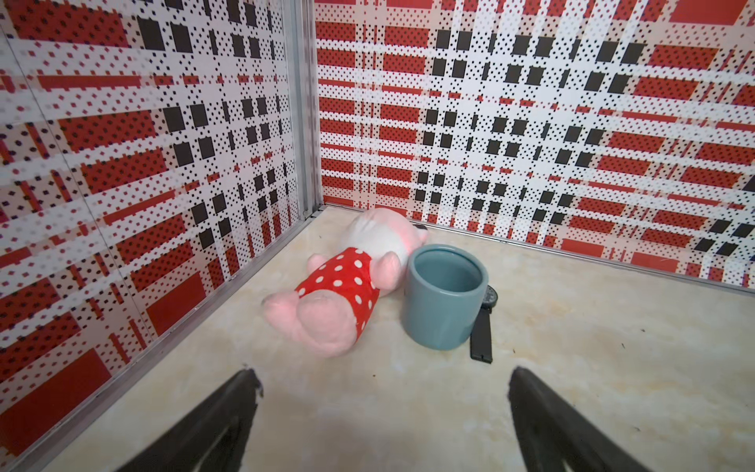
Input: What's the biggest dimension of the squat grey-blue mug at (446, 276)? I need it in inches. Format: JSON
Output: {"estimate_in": 3.9}
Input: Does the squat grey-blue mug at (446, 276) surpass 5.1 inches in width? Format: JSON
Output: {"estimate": false}
